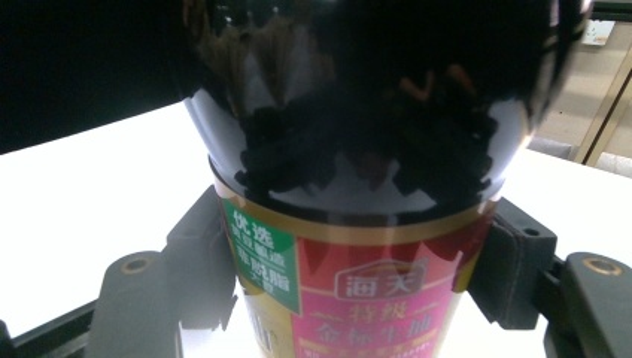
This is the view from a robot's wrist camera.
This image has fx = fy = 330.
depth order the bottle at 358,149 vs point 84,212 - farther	point 84,212
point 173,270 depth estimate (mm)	70
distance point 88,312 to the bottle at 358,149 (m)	0.062
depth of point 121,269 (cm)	6.4
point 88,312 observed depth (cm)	6.4
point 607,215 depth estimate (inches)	9.4
